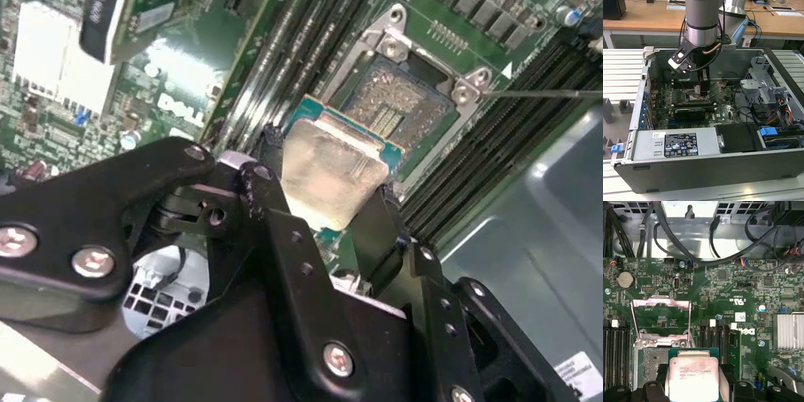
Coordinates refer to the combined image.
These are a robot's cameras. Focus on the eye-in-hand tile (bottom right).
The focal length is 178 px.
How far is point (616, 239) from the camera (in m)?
0.246
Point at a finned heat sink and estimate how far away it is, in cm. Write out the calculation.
Pixel: (793, 331)
Edges: (793, 314), (794, 349)
Size in the image = sqrt((794 - 793)^2 + (349 - 314)^2) = 35 px
True size: about 4.1 cm
Depth = focal length * true size / size in the image = 178 * 4.1 / 35 = 20.9 cm
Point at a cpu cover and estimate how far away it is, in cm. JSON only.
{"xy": [661, 301], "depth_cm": 22.3}
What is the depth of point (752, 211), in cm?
22.9
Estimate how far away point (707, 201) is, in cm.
14.8
